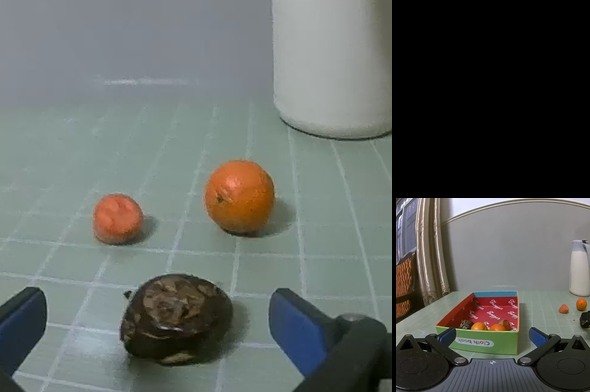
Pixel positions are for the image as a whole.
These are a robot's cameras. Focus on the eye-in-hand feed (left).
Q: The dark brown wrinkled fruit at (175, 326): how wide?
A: 4.3cm
